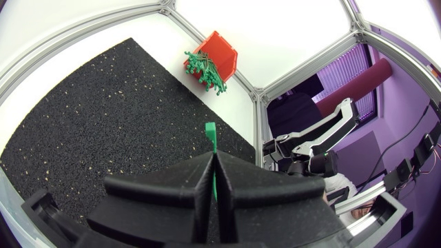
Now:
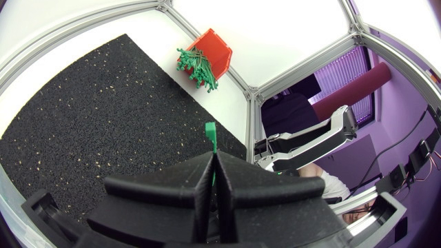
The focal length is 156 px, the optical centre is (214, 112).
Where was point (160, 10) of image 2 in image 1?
[163, 14]
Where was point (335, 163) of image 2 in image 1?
[341, 161]
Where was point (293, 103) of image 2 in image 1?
[297, 103]
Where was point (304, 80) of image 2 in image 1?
[308, 80]
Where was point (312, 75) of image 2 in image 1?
[315, 74]
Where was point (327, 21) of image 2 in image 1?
[329, 20]
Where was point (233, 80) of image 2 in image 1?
[238, 82]
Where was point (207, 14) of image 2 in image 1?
[210, 17]
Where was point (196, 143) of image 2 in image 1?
[207, 146]
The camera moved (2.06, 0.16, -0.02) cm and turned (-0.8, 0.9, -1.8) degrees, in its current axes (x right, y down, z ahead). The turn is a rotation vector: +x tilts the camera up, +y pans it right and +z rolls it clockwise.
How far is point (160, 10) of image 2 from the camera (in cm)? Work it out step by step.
Same point in image 1: (163, 14)
Lens distortion: too large to triangulate
Depth ~ 60.6 cm
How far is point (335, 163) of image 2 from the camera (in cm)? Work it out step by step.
Same point in image 1: (341, 161)
Lens distortion: too large to triangulate
Depth ~ 240.8 cm
